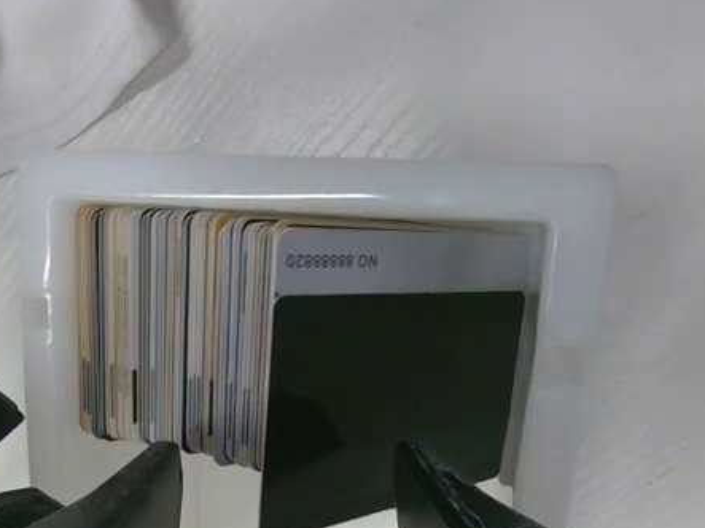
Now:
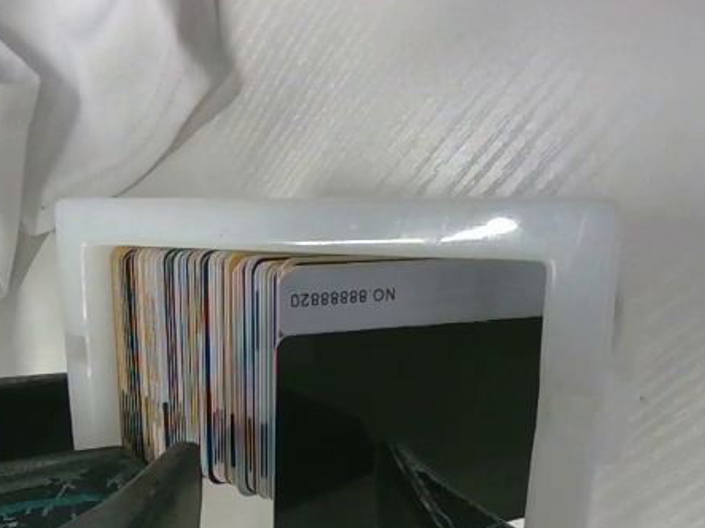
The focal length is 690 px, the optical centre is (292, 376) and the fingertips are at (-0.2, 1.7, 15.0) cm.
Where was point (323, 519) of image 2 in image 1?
[306, 488]
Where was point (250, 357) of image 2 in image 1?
[235, 320]
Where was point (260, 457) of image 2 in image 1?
[241, 425]
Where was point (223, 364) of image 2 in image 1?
[204, 328]
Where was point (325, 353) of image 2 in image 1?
[322, 316]
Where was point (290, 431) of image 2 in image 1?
[275, 392]
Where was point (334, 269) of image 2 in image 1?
[331, 232]
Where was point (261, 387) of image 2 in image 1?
[246, 352]
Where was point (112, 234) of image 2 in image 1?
[85, 187]
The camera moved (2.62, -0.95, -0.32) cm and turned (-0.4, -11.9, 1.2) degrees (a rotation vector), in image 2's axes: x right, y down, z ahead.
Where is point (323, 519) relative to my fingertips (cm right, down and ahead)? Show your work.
In image 1: (306, 488)
Lens distortion: small
Without the rotation = (306, 488) rotated by (0.4, 11.9, -1.2) degrees = (454, 484)
Shift in x = 454 − 323 = 131 px
Pixels from centre = 454 − 292 = 162 px
Depth = (focal length × move right − pixels from centre × move ahead) / shift = (690 × 2.62 − 162 × (-0.32)) / 131 = (1807.8 − (-51.84)) / 131 = 1859.64 / 131 = 14.2 cm
Right of the camera = (x − centre x) × depth / focal length = (323 − 292) × 14.2 / 690 = 0.6 cm
Down from the camera = (y − centre y) × depth / focal length = (519 − 376) × 14.2 / 690 = 2.9 cm
From the fingertips = (right, down, depth) − fingertips = (0.6, 2.9, 14.2) − (-0.2, 1.7, 15.0) = (0.8, 1.2, -0.8) cm
Would closing now pinch that exact spot? yes
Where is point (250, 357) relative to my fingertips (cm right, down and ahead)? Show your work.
In image 1: (235, 320)
Lens distortion: small
Without the rotation = (235, 320) rotated by (0.4, 11.9, -1.2) degrees = (378, 315)
Shift in x = 378 − 250 = 128 px
Pixels from centre = 378 − 292 = 86 px
Depth = (focal length × move right − pixels from centre × move ahead) / shift = (690 × 2.62 − 86 × (-0.32)) / 128 = (1807.8 − (-27.52)) / 128 = 1835.32 / 128 = 14.3 cm
Right of the camera = (x − centre x) × depth / focal length = (250 − 292) × 14.3 / 690 = -0.9 cm
Down from the camera = (y − centre y) × depth / focal length = (357 − 376) × 14.3 / 690 = -0.4 cm
From the fingertips = (right, down, depth) − fingertips = (-0.9, -0.4, 14.3) − (-0.2, 1.7, 15.0) = (-0.7, -2.1, -0.7) cm
Would closing now pinch that exact spot? maybe
